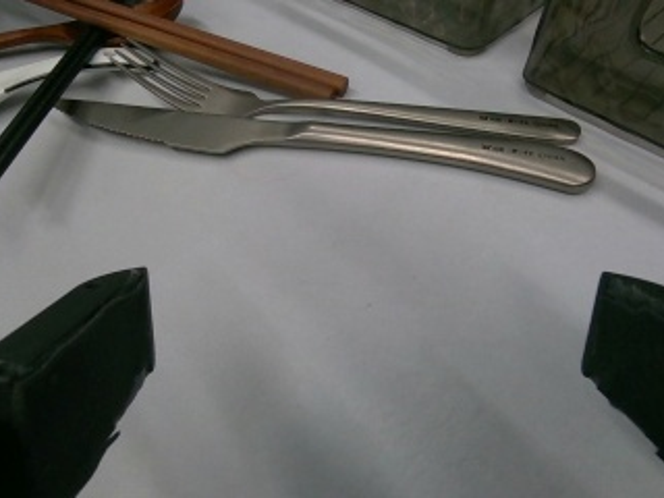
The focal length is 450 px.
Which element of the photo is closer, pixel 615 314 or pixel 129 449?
pixel 615 314

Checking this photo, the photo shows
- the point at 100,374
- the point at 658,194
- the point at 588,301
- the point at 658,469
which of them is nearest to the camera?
the point at 100,374

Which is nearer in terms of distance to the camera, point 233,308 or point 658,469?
point 658,469

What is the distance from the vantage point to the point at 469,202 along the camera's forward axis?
15.8cm

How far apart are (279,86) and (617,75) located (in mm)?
130

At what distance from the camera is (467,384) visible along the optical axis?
0.121 meters

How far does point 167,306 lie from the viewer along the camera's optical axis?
5.63 inches

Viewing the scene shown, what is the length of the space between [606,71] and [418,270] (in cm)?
10.4

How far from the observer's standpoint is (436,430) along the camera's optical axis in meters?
0.115

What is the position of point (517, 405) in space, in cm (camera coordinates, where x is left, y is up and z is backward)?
(-4.8, -4.1, -11.7)

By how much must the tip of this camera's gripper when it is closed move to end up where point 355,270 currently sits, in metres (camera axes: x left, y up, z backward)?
(-0.002, 0.000, -0.033)

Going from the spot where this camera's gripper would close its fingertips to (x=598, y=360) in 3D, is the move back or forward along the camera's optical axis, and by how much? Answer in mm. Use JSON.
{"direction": "back", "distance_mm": 30}

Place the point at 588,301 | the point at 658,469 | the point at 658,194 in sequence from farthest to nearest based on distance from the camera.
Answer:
the point at 658,194 > the point at 588,301 > the point at 658,469

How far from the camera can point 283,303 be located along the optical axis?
14.0cm

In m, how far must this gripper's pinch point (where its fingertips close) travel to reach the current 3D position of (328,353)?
0.030

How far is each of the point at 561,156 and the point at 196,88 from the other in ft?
0.511

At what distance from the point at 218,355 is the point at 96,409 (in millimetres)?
68

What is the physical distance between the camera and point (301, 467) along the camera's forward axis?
0.369 ft

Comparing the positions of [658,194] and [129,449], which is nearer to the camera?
[129,449]

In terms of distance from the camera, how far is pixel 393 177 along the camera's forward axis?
0.168 metres

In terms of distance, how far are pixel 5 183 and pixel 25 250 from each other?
0.140ft

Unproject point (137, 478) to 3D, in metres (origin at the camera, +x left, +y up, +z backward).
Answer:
(0.050, -0.059, -0.114)

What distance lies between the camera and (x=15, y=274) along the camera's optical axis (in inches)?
6.10

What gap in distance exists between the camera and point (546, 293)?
0.135 meters

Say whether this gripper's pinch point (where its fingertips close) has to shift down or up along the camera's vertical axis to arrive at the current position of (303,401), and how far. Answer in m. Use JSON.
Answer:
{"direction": "down", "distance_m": 0.035}

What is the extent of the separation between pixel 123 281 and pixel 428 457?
3.30 inches

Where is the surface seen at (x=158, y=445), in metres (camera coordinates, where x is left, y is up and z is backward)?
(0.046, -0.052, -0.118)
